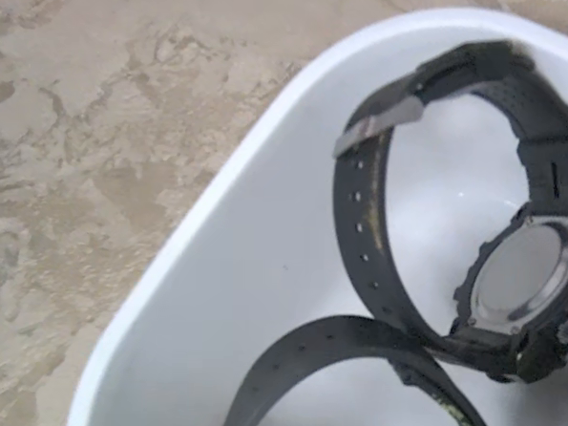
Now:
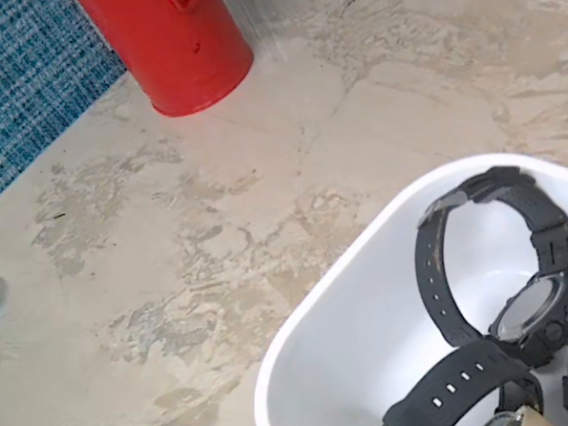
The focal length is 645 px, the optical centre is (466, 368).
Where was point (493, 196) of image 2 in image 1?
[466, 90]
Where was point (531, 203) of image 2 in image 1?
[527, 103]
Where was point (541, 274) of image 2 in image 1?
[536, 211]
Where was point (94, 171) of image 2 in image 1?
out of view
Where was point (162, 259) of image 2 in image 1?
out of view
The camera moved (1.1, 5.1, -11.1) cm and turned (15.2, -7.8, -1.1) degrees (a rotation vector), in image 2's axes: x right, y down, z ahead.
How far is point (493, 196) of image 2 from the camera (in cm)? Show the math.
Match in image 1: (466, 90)
Lens distortion: small, but non-square pixels can throw off triangulation
Estimated depth ≈ 29.2 cm
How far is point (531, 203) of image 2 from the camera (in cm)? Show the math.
Match in image 1: (527, 103)
Lens distortion: small, but non-square pixels can throw off triangulation
Estimated depth ≈ 29.7 cm
